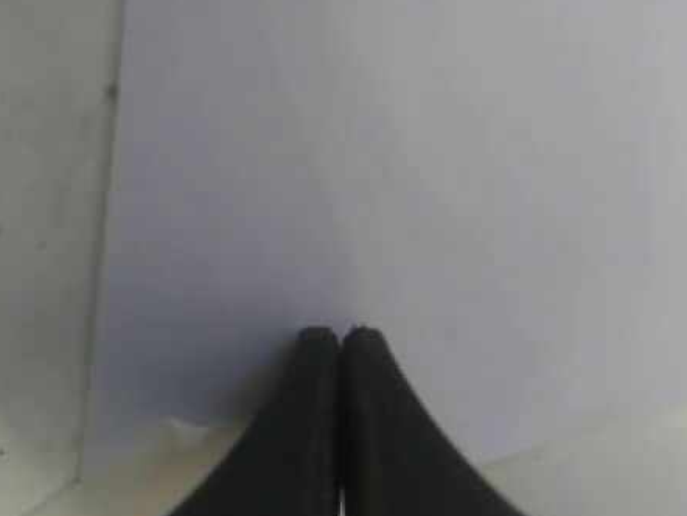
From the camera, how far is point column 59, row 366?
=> Roughly 4.3 inches.
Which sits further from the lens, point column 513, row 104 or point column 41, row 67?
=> It's point column 513, row 104.
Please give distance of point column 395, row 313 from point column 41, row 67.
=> Straight line: 2.9 inches.
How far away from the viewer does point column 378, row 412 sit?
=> That's 3.6 inches.
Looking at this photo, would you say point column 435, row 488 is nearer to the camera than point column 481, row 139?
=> yes
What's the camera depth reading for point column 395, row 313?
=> Maybe 5.5 inches.
